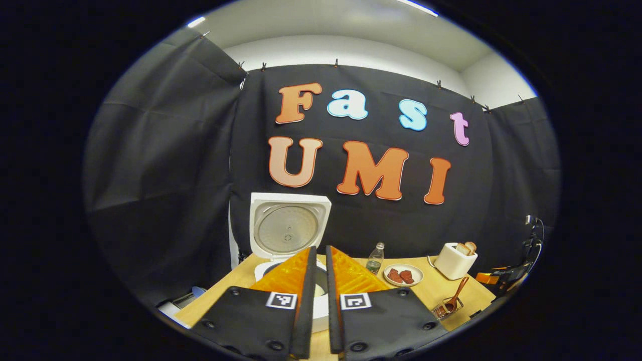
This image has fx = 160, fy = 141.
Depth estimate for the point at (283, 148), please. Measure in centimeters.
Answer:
Around 90.3 centimetres.
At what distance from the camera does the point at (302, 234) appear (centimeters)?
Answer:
48.6 centimetres, roughly.
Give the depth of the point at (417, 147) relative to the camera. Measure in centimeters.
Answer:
Roughly 77.6 centimetres from the viewpoint.
